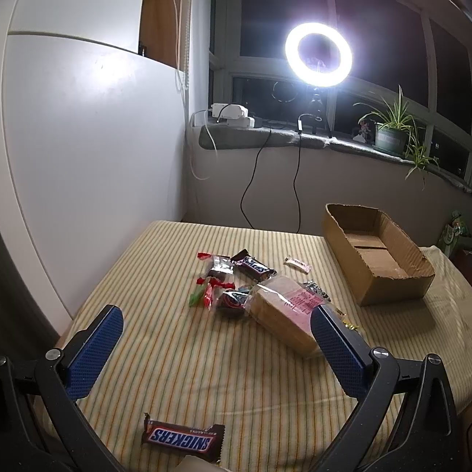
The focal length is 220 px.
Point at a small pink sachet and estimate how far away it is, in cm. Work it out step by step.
Position in the image: (297, 264)
Edge pixels: (284, 258), (310, 271)
Size in pixels = √((310 - 284)² + (271 - 258)²) = 29 px
Actual size ≈ 5.2 cm
Depth = focal length · actual size / size in pixels = 220 · 5.2 / 29 = 39.4 cm
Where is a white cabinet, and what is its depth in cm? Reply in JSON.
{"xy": [84, 163], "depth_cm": 28.5}
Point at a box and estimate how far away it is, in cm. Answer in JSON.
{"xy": [378, 261], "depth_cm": 38.2}
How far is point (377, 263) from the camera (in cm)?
37.6
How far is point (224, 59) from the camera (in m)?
1.06
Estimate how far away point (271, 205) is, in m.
0.77
